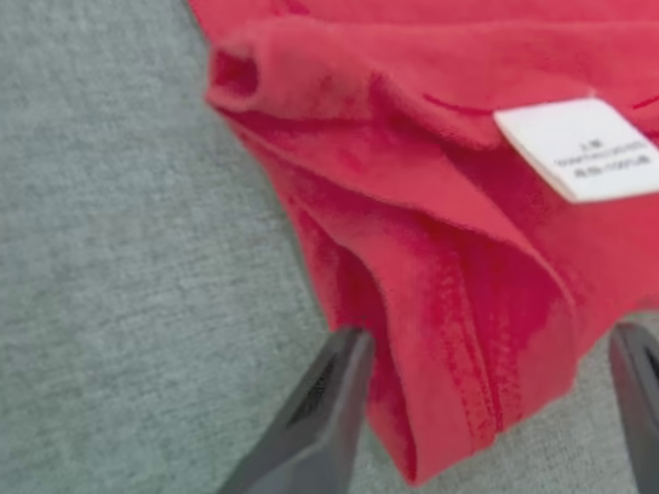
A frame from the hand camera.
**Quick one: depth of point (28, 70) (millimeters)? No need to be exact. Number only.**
125

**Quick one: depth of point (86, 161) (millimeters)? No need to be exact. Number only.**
122

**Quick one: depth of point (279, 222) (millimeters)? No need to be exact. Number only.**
125

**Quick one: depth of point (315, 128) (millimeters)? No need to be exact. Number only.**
112

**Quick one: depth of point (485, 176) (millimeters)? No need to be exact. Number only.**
123

